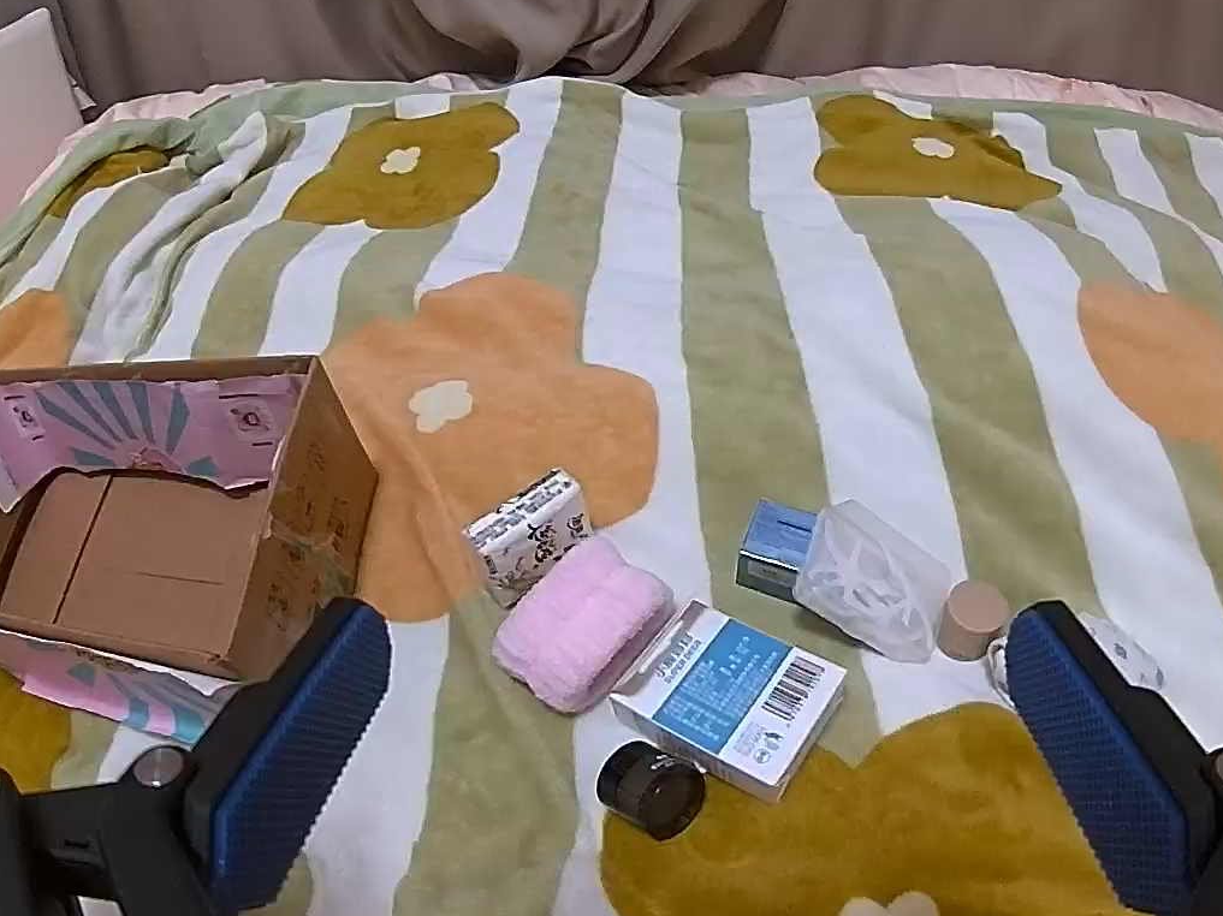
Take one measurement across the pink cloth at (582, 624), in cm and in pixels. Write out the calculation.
True span: about 5.6 cm
Edges: (535, 585), (630, 664)
Apparent span = sqrt((630 - 535)^2 + (664 - 585)^2) = 124 px
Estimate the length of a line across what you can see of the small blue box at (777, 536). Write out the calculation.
True span: about 4.5 cm
Edges: (761, 591), (787, 506)
Apparent span = sqrt((787 - 761)^2 + (591 - 506)^2) = 89 px
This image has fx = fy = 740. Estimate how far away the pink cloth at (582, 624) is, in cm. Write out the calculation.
Depth = focal length * true span / apparent span = 740 * 5.6 / 124 = 33.4 cm
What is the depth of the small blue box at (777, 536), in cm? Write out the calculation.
Depth = focal length * true span / apparent span = 740 * 4.5 / 89 = 37.4 cm
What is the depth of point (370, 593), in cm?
36.4
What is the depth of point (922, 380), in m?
0.422
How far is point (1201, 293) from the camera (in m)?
0.503
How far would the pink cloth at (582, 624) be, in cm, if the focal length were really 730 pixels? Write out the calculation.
Depth = focal length * true span / apparent span = 730 * 5.6 / 124 = 33.0 cm
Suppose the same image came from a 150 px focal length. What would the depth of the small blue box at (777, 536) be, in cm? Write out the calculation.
Depth = focal length * true span / apparent span = 150 * 4.5 / 89 = 7.6 cm
